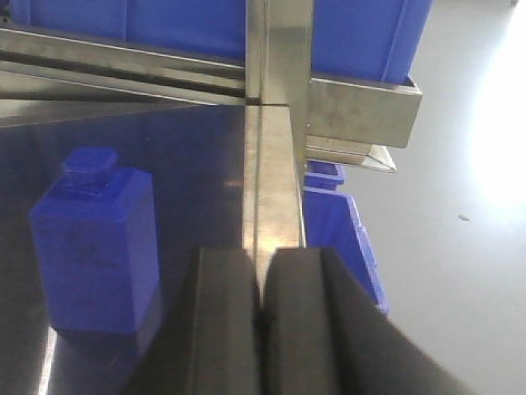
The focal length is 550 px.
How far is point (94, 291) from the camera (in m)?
0.270
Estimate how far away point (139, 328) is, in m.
0.280
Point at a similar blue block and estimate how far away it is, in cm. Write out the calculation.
Pixel: (93, 225)
Opposite edges: (88, 149), (100, 331)
Apparent span = √((100 − 88)² + (331 − 149)²) = 182 px
Real span ≈ 9.2 cm
Depth = focal length × real span / apparent span = 550 × 9.2 / 182 = 27.8 cm
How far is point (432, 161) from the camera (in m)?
2.108
